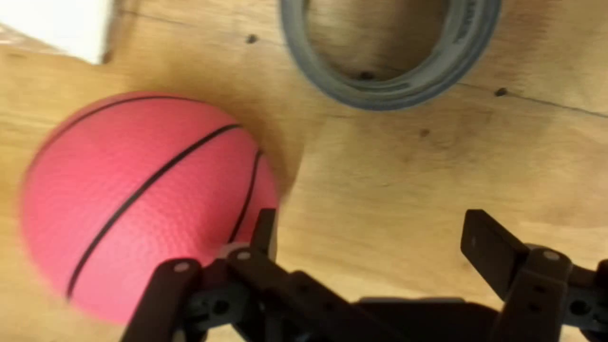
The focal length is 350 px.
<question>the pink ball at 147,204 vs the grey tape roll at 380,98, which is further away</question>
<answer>Between the pink ball at 147,204 and the grey tape roll at 380,98, the one lying at greater depth is the grey tape roll.</answer>
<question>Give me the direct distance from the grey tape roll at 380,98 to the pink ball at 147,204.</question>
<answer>distance from the grey tape roll at 380,98 to the pink ball at 147,204 is roughly 11.2 centimetres</answer>
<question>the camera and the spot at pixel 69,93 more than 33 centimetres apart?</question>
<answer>no</answer>
